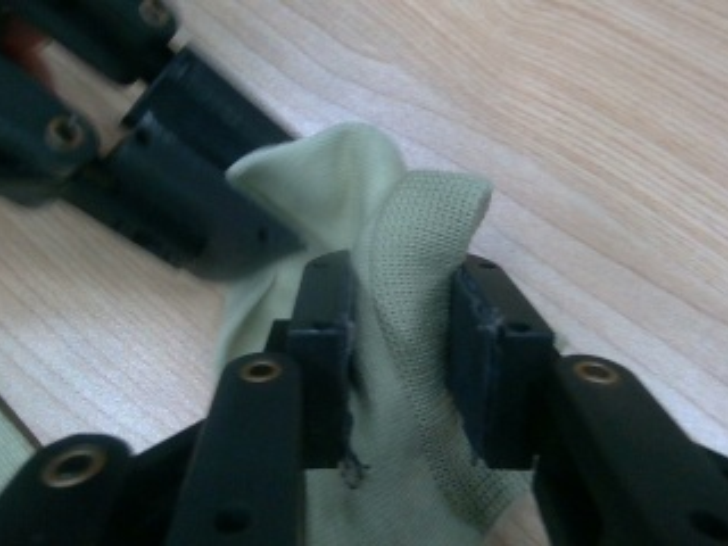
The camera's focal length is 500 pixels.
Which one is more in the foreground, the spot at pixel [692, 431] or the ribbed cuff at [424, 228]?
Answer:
the ribbed cuff at [424, 228]
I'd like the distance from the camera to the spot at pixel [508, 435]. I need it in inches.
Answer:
3 inches
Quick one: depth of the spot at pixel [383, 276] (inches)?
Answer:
3 inches
